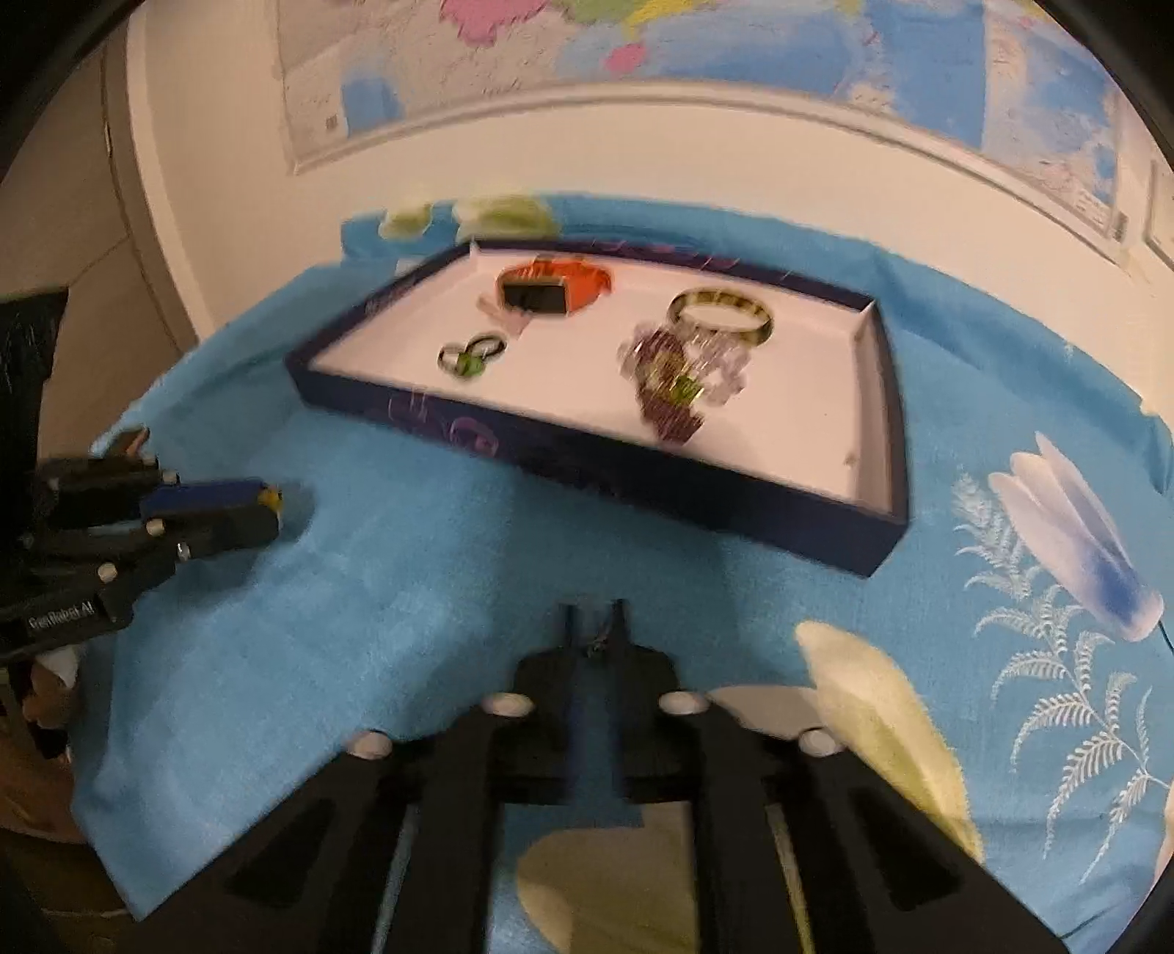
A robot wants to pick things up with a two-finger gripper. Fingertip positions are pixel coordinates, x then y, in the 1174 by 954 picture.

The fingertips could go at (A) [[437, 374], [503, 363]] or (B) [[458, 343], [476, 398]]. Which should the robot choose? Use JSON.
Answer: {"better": "B", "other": "slips"}

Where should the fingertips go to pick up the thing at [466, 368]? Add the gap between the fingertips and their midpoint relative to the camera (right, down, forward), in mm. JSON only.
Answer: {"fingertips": [[454, 400], [477, 342]], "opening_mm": 53, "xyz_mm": [-63, -71, 217]}

